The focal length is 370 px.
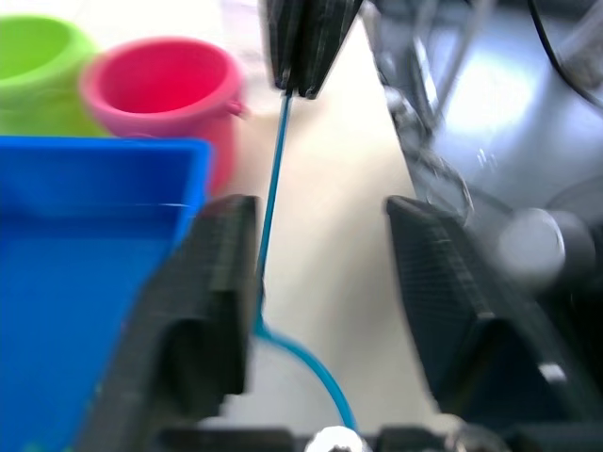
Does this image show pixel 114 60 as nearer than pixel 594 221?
Yes

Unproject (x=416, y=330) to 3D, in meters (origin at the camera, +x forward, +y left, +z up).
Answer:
(0.074, -0.024, -0.021)

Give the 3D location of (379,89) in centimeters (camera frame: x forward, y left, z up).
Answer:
(43.4, -9.4, 15.8)

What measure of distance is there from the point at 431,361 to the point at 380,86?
0.42 m

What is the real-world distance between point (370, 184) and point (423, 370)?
0.908ft

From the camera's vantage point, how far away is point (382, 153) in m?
0.36

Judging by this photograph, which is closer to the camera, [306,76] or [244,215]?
[244,215]

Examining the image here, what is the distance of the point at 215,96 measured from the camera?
0.24m

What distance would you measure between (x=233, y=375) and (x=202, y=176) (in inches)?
6.45

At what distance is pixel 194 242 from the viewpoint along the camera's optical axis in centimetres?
6.5

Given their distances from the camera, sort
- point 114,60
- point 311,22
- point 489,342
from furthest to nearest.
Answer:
point 114,60 > point 311,22 > point 489,342

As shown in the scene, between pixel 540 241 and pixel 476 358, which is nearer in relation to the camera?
pixel 476 358

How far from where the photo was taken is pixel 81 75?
25.8 centimetres

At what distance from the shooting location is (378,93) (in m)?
0.43

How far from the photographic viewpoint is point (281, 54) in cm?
12.3

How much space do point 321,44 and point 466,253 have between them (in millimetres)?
88

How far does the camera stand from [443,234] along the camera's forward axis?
68 mm

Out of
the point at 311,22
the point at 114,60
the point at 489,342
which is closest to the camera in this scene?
the point at 489,342

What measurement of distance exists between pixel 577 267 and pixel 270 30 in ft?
1.22

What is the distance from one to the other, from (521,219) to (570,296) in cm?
9.3

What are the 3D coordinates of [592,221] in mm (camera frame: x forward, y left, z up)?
(354, -285, 3)

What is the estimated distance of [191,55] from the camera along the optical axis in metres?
0.29

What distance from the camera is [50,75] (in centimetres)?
24.8
